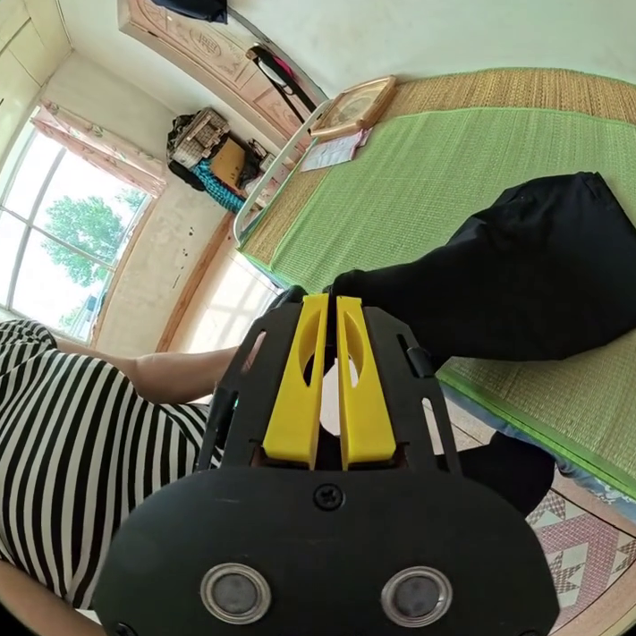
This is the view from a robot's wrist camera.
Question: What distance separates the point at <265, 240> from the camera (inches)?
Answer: 42.3 in

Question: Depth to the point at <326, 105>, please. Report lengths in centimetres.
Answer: 107.5 cm

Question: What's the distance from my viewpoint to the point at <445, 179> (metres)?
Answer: 0.562 m

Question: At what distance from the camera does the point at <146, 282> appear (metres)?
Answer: 3.123 m

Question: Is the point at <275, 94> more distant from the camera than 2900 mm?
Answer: no

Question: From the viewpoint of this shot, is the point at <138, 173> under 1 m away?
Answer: no

